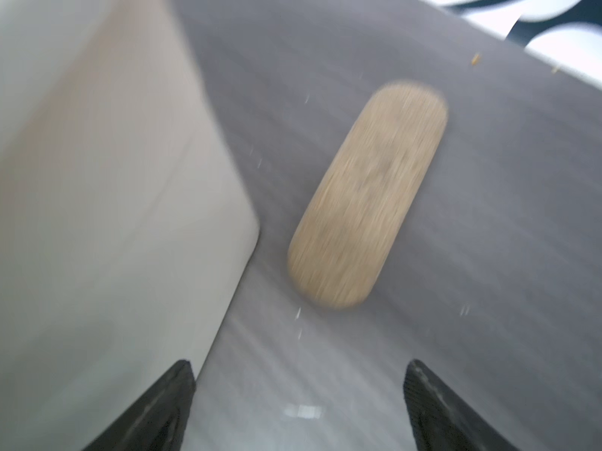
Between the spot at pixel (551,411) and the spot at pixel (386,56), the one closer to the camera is the spot at pixel (551,411).
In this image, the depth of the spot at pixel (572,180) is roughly 18.7 cm.
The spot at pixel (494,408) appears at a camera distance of 15.1 cm.
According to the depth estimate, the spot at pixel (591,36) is 21.7 cm from the camera.
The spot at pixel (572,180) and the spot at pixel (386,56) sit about 17.7 cm from each other.
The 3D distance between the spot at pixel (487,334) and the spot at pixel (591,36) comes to 25.8 cm.
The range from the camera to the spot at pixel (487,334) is 16.2 cm.
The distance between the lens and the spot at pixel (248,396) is 16.7 cm.
